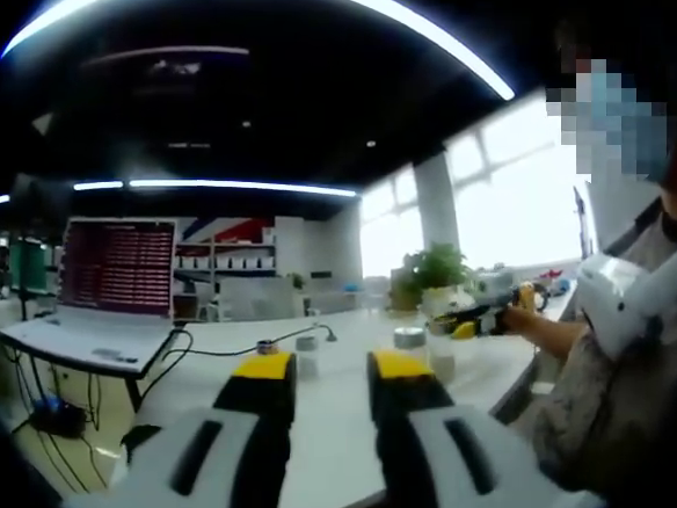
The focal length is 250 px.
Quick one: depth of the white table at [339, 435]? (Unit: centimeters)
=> 25.9 centimeters
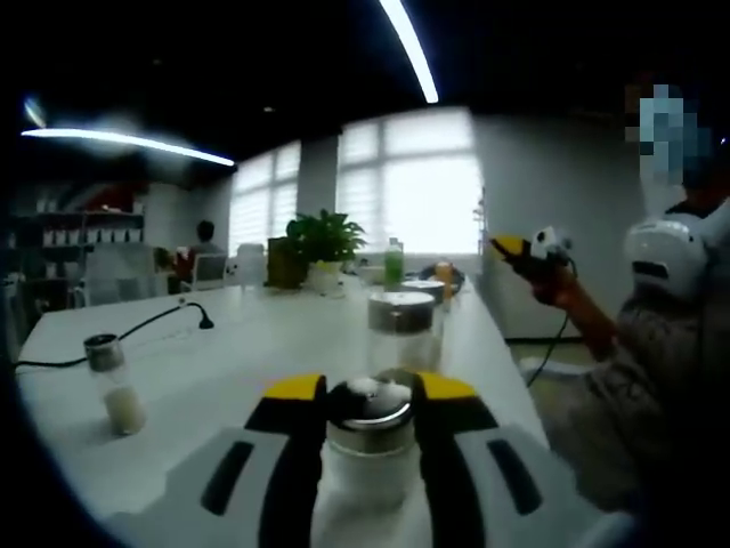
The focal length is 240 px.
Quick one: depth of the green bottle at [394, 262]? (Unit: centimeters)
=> 75.2 centimeters
